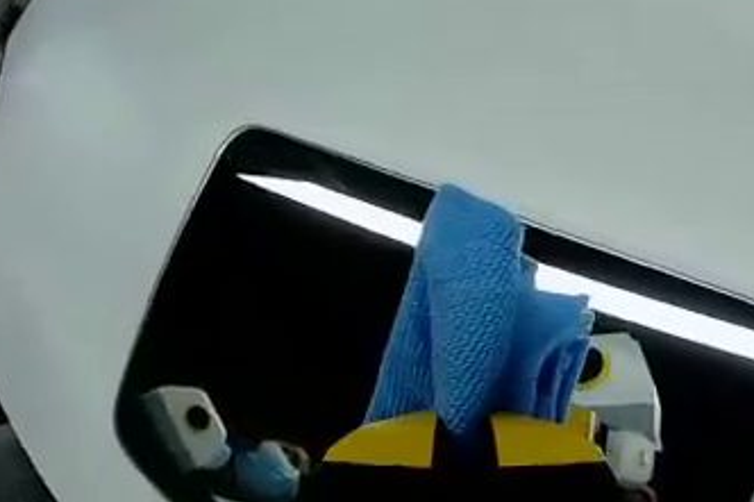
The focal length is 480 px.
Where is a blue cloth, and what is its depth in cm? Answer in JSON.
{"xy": [480, 346], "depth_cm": 9.8}
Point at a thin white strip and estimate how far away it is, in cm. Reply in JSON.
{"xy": [634, 307], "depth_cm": 12.7}
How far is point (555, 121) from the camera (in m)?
0.16
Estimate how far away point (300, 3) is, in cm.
22.5
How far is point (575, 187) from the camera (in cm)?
15.0
